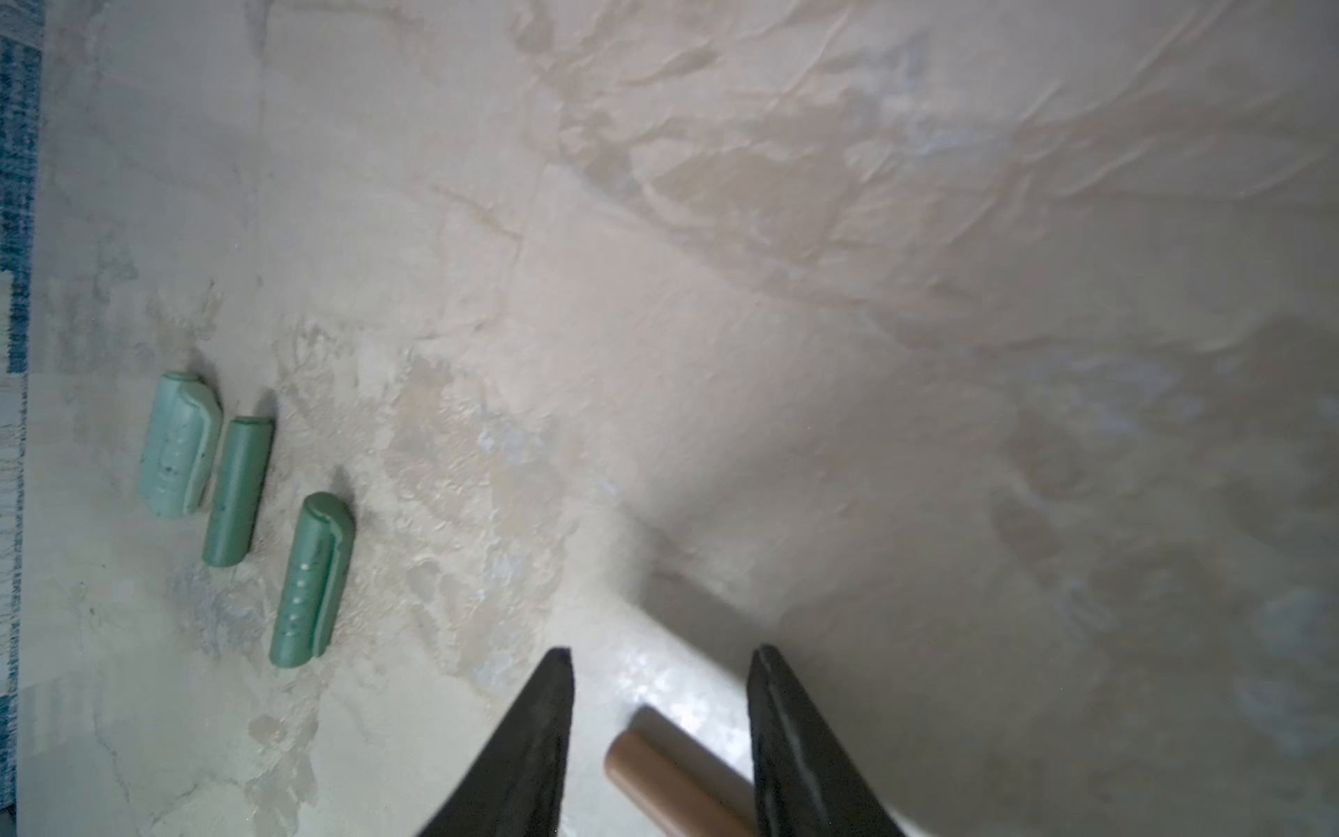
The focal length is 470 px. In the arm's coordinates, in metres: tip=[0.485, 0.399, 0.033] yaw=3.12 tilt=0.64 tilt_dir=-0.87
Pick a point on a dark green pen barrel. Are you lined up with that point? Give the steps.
Dark green pen barrel: at (248, 440)
Where the gripper would land if lowered vertically: (682, 652)
Error right in the image ≈ -0.165 m
Error up in the image ≈ 0.041 m
Image right, in the arm's axes = (cos(yaw), sin(yaw)) = (cos(3.12), sin(3.12)) = (-1.000, 0.022)
Image up, in the arm's axes = (-sin(yaw), cos(yaw)) = (-0.022, -1.000)
Move = error right · image right + error up · image up = -0.165 · (-1.000, 0.022) + 0.041 · (-0.022, -1.000) = (0.164, -0.045) m
Target = tip + move = (0.485, 0.399) + (0.164, -0.045) = (0.649, 0.354) m
Distance to move = √(0.164² + (-0.045)²) = 0.170 m
Lined up (within 0.02 m)? 0.170 ≥ 0.02, so no
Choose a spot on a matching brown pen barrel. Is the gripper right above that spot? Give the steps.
Matching brown pen barrel: at (644, 774)
Where the gripper would land if lowered vertically: (682, 652)
Error right in the image ≈ -0.007 m
Error up in the image ≈ -0.025 m
Image right, in the arm's axes = (cos(yaw), sin(yaw)) = (cos(3.12), sin(3.12)) = (-1.000, 0.022)
Image up, in the arm's axes = (-sin(yaw), cos(yaw)) = (-0.022, -1.000)
Move = error right · image right + error up · image up = -0.007 · (-1.000, 0.022) + (-0.025) · (-0.022, -1.000) = (0.008, 0.025) m
Target = tip + move = (0.485, 0.399) + (0.008, 0.025) = (0.493, 0.424) m
Distance to move = √(0.008² + 0.025²) = 0.026 m
Lined up (within 0.02 m)? 0.026 ≥ 0.02, so no
